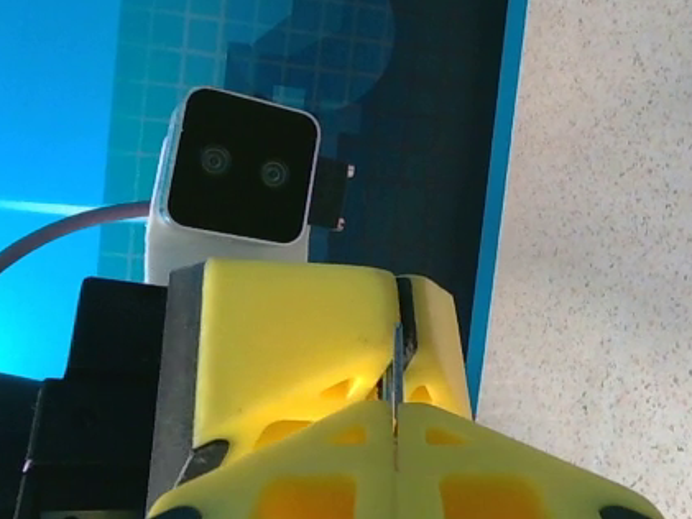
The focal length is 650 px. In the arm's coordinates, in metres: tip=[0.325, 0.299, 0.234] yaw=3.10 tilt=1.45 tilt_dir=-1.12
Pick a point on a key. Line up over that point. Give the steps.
Key: at (395, 368)
Spot straight below the gripper: right of the image
Gap right in the image ≈ -0.004 m
Gap up in the image ≈ 0.012 m
Image right, in the arm's axes = (cos(yaw), sin(yaw)) = (cos(3.10), sin(3.10)) = (-0.999, 0.042)
Image up, in the arm's axes = (-sin(yaw), cos(yaw)) = (-0.042, -0.999)
Move = gap right × image right + gap up × image up = -0.004 × (-0.999, 0.042) + 0.012 × (-0.042, -0.999) = (0.003, -0.012) m
New position = tip + move = (0.325, 0.299) + (0.003, -0.012) = (0.328, 0.287) m
Length of the move = √(0.003² + (-0.012)²) = 0.012 m
Already lined up (within 0.02 m)? 0.012 < 0.02, so yes
